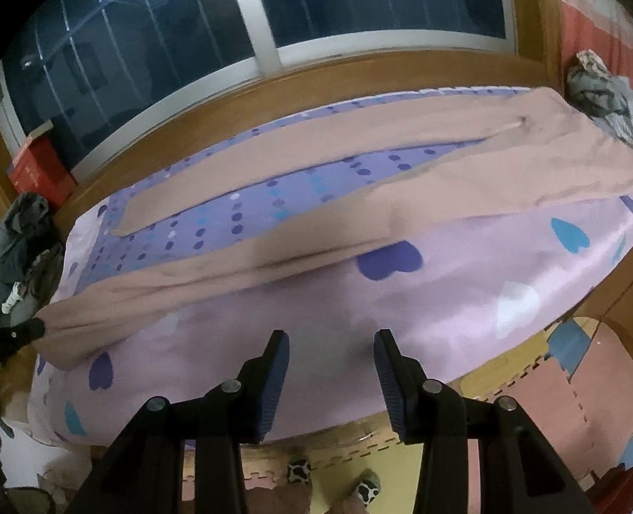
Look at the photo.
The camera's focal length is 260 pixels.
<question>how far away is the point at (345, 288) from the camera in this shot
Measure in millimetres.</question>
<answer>161 mm.</answer>
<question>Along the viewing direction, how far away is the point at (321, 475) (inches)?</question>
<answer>24.7 in.</answer>
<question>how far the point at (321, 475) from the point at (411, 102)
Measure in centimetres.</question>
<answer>100.0 cm.</answer>
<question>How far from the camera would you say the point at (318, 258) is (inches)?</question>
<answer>6.9 in.</answer>
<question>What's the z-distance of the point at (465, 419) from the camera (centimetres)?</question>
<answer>5.6 cm.</answer>
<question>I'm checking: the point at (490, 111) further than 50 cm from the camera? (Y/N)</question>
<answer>N.</answer>
